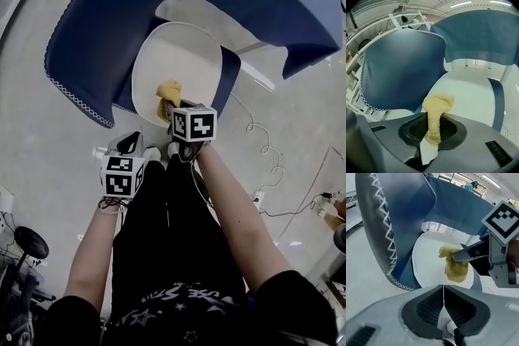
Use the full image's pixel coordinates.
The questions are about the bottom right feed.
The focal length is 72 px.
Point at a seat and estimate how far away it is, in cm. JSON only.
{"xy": [429, 268], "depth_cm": 29.1}
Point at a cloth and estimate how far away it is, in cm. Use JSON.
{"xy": [455, 265], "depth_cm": 20.6}
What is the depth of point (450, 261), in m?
0.21
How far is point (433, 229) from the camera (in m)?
1.47
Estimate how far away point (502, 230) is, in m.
0.10
